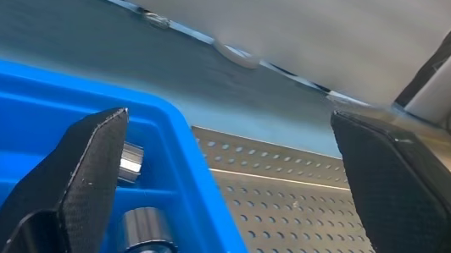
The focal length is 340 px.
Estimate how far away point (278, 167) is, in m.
0.345
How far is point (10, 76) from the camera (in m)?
0.182
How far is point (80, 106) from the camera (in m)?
0.205
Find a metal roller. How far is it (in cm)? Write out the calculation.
Pixel: (146, 248)
Edge pixels: (118, 242), (173, 242)
Size in the image = 173 - 118 = 55 px
Real size ≈ 2.7 cm
Depth = focal length × real size / size in the image = 340 × 2.7 / 55 = 16.7 cm
